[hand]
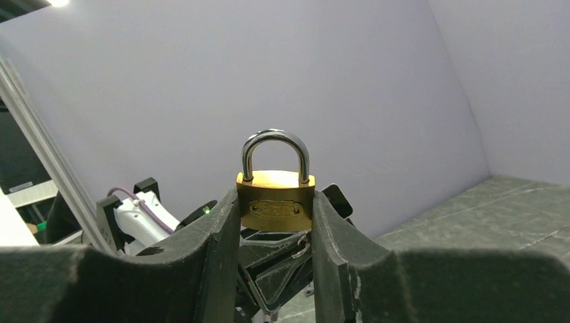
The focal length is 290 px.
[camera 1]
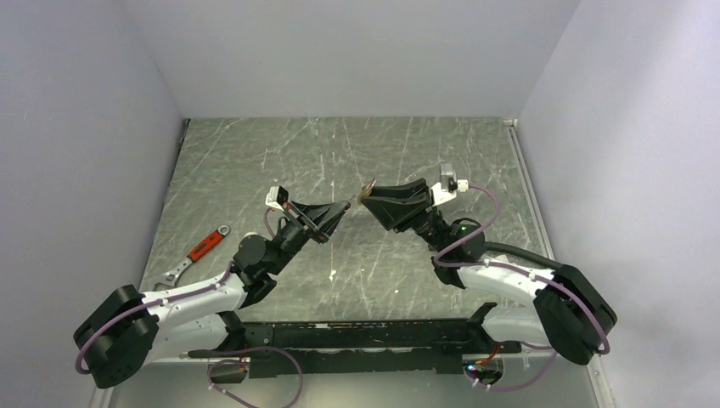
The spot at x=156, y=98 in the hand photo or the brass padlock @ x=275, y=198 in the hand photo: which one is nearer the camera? the brass padlock @ x=275, y=198 in the hand photo
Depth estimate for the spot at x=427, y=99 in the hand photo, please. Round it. 79 centimeters
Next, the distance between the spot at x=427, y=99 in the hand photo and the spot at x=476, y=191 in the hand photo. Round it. 28 centimeters
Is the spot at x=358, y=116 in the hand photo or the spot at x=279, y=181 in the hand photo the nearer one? the spot at x=279, y=181 in the hand photo
